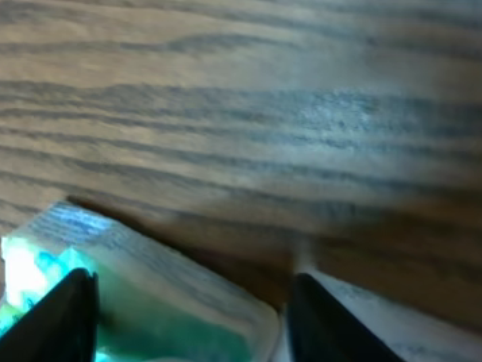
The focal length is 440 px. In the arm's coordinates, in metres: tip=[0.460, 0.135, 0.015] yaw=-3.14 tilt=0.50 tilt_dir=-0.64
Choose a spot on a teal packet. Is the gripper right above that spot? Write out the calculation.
Teal packet: at (186, 328)
Spot straight below the gripper: (234, 257)
Gap right in the picture ≈ -0.003 m
Gap up in the picture ≈ -0.009 m
Picture right, in the arm's axes = (cos(yaw), sin(yaw)) = (cos(-3.14), sin(-3.14)) = (-1.000, -0.002)
Picture up, in the arm's axes = (-sin(yaw), cos(yaw)) = (0.002, -1.000)
Move = gap right × picture right + gap up × picture up = -0.003 × (-1.000, -0.002) + (-0.009) × (0.002, -1.000) = (0.003, 0.009) m
Goal = tip + move = (0.460, 0.135) + (0.003, 0.009) = (0.463, 0.144) m
Length of the move = √(0.003² + 0.009²) = 0.009 m
Lined up (within 0.02 m)? 0.009 < 0.02, so yes
